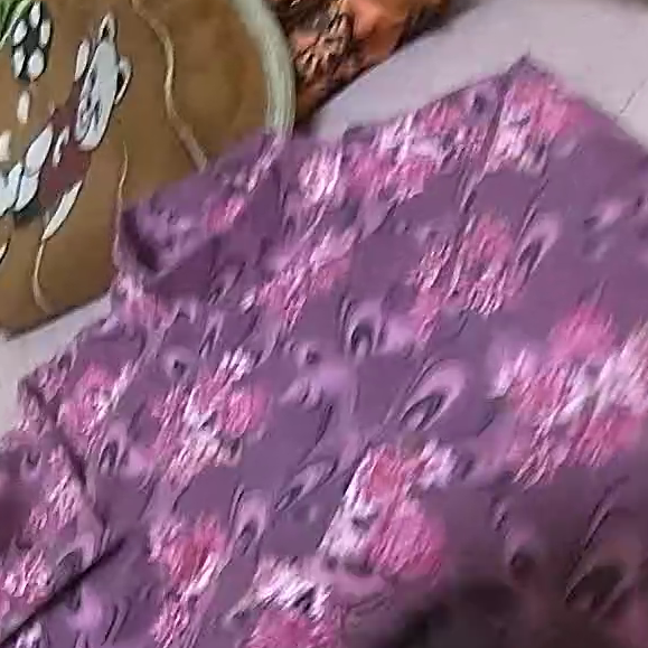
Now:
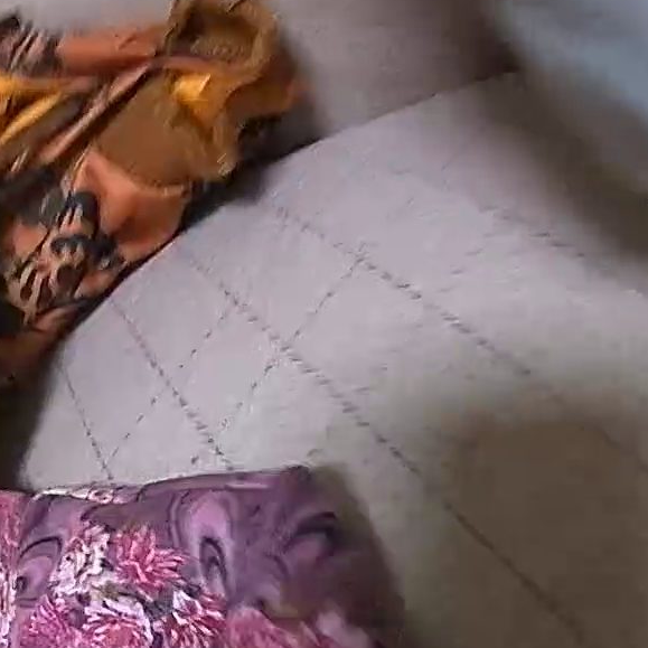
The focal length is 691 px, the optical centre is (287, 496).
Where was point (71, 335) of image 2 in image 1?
[325, 101]
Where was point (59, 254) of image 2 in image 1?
[328, 47]
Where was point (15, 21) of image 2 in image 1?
out of view
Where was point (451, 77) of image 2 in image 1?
out of view
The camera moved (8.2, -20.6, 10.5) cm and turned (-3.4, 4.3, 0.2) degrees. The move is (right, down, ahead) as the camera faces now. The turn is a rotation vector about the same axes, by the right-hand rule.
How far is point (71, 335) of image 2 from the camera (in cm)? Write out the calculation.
Match in image 1: (325, 101)
Lens distortion: too large to triangulate
Depth by eye: about 26.4 cm
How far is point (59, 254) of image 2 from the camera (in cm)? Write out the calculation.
Match in image 1: (328, 47)
Lens distortion: too large to triangulate
Depth by eye: about 23.3 cm
